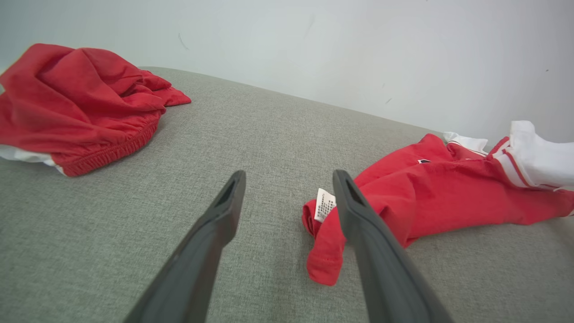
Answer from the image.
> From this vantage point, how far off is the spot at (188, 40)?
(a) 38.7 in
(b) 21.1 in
b
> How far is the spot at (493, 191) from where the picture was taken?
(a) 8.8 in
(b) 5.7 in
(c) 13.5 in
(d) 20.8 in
a
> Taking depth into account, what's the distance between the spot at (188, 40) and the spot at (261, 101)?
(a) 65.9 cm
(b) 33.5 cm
b
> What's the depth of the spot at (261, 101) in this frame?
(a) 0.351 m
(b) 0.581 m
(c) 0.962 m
a
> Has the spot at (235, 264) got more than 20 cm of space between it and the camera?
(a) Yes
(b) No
b
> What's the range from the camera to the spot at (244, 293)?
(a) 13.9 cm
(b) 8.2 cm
a
